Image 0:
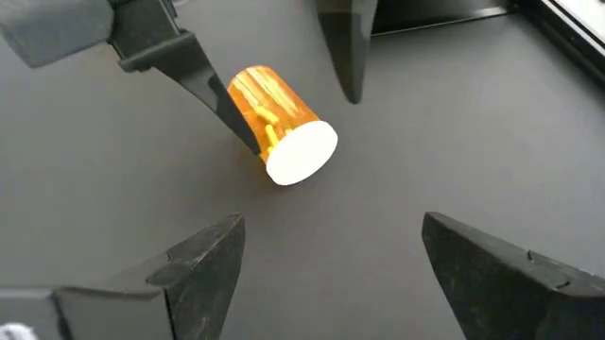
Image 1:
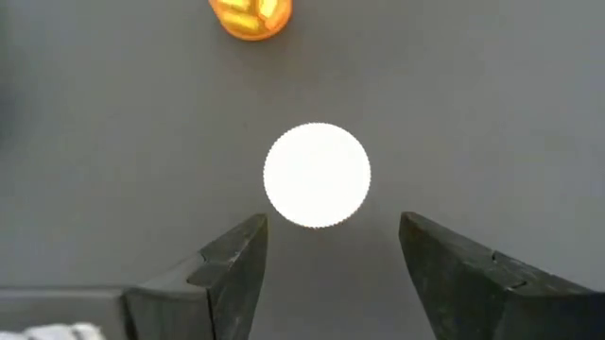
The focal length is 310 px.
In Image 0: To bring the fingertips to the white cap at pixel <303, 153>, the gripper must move 1.1 centimeters to the left, 0.1 centimeters up and 7.9 centimeters forward.
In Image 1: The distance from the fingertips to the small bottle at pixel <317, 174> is 3.5 centimeters.
